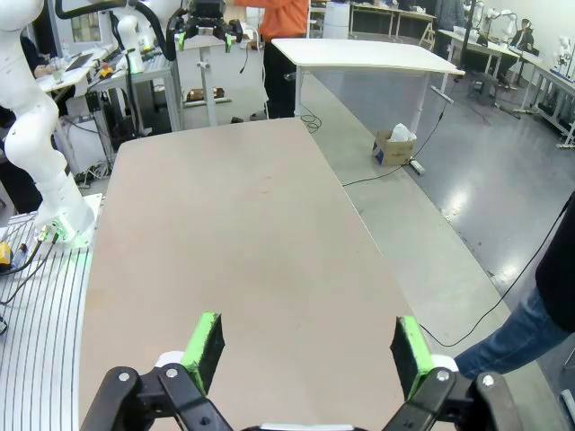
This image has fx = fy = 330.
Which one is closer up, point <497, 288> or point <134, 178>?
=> point <134, 178>
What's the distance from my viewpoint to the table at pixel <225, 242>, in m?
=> around 0.66 m
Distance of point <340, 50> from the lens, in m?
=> around 1.80 m
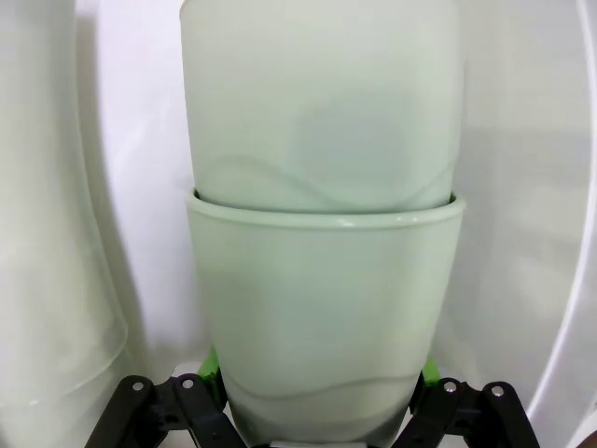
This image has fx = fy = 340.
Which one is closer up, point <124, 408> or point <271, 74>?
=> point <271, 74>
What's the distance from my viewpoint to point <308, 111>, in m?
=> around 0.06 m
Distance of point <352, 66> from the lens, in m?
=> around 0.05 m
